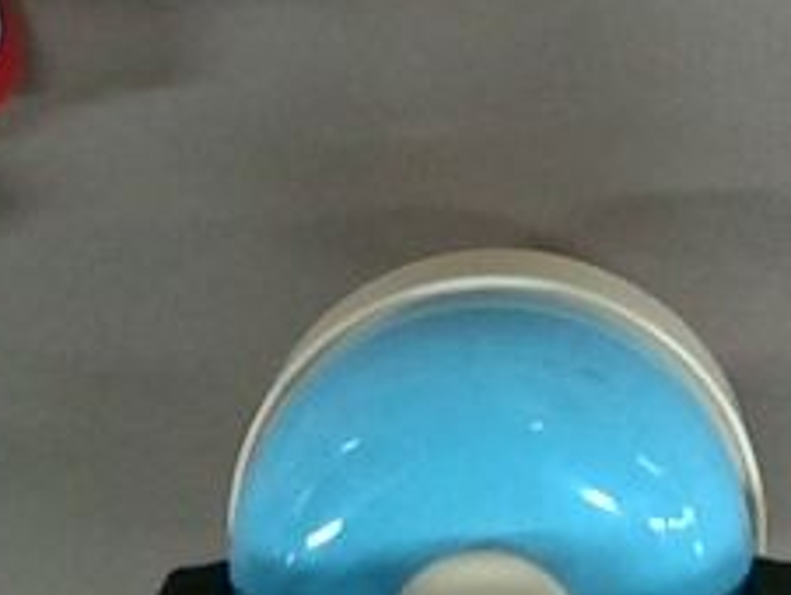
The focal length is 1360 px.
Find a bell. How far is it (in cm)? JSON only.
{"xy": [498, 589], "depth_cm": 13.3}
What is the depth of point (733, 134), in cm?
19.0
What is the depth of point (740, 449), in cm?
16.1
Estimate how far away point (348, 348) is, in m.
0.151
